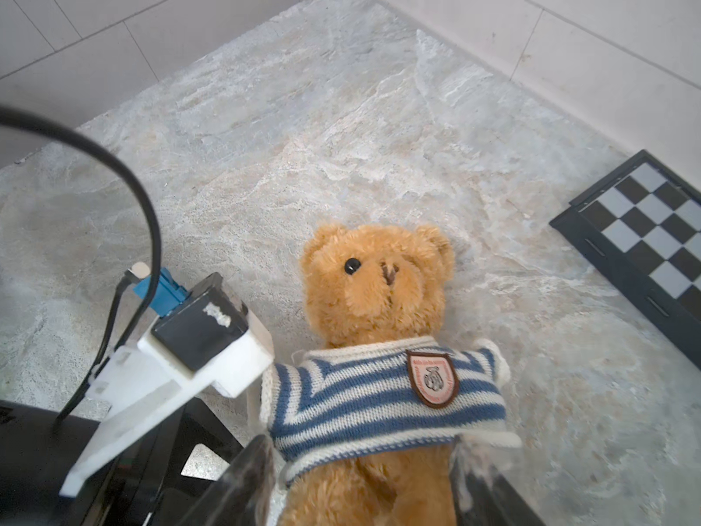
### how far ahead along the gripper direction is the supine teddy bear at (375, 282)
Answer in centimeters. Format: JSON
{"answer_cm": 13.6}

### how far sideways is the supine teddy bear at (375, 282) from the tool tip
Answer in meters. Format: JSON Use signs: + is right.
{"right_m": 0.018}

